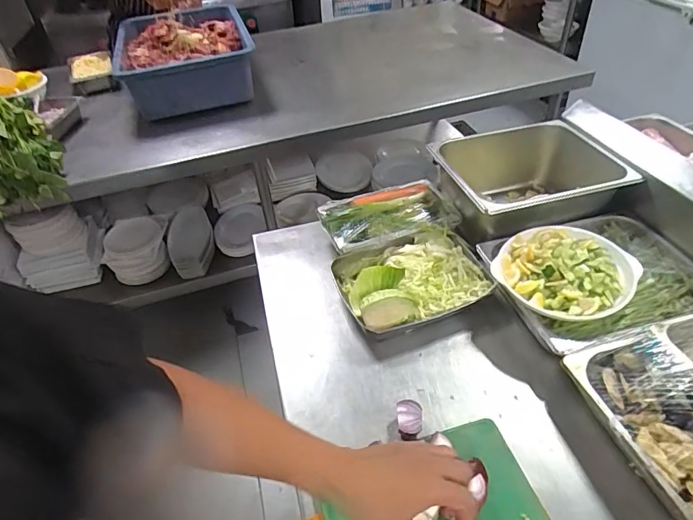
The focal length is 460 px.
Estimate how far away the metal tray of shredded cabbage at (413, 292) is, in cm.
82.5
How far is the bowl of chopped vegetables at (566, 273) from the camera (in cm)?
75.1
